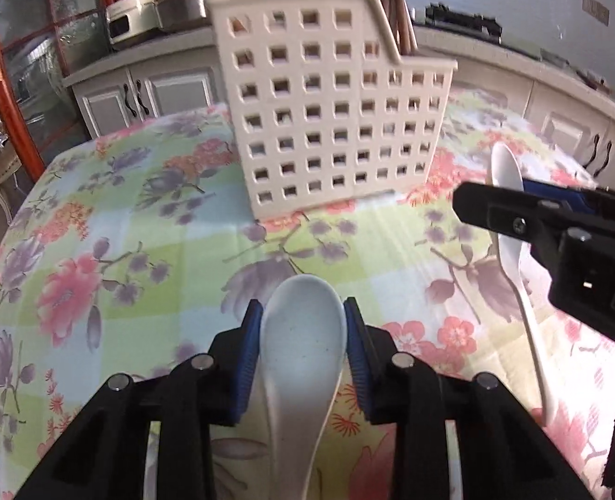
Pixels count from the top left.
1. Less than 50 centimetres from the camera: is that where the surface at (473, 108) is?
yes
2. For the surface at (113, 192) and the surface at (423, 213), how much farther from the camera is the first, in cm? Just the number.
3.6
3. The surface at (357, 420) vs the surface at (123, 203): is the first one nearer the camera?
yes
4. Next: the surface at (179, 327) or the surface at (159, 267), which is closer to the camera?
surface at (179, 327)
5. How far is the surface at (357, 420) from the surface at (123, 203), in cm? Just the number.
25.6
